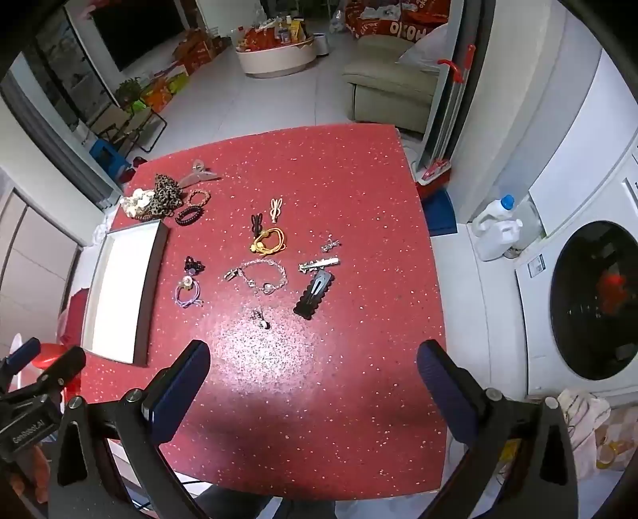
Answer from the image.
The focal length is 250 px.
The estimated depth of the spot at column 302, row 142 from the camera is fifty-one centimetres.
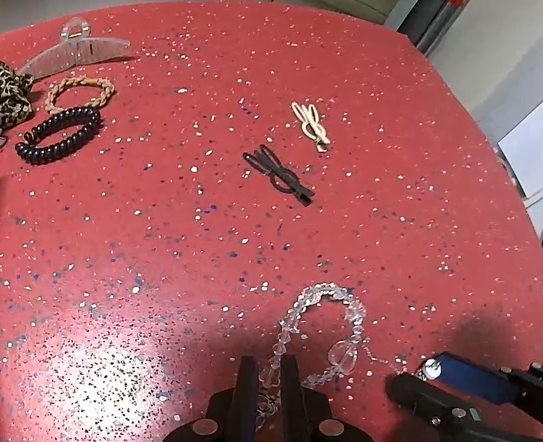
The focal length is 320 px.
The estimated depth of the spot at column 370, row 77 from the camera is thirty-two centimetres.
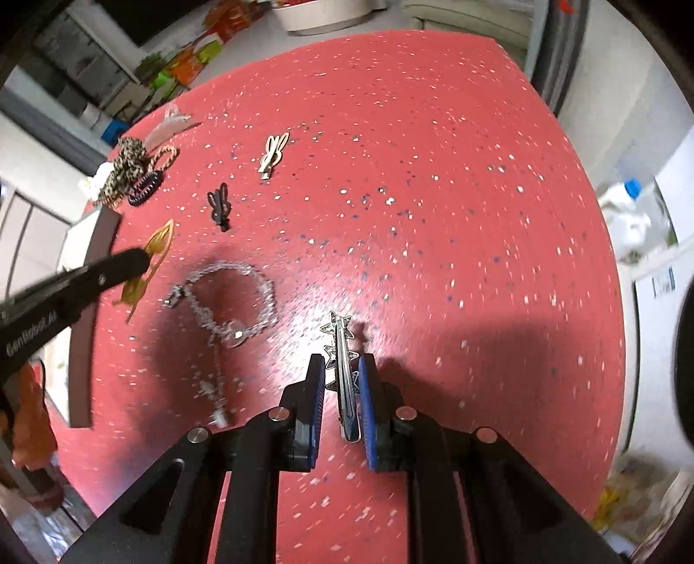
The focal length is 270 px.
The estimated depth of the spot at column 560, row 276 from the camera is thirteen centimetres.
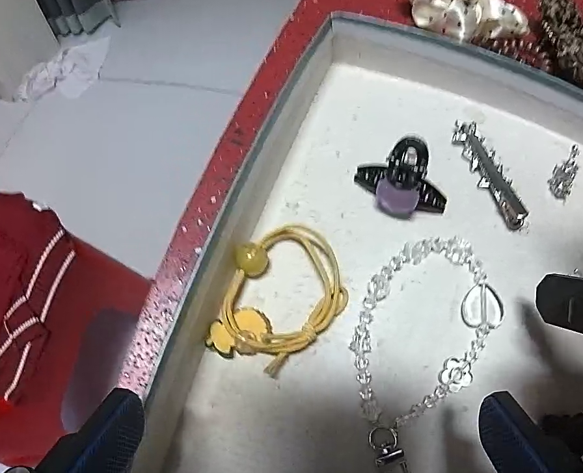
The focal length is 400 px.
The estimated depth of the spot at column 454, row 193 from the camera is eighteen centimetres.
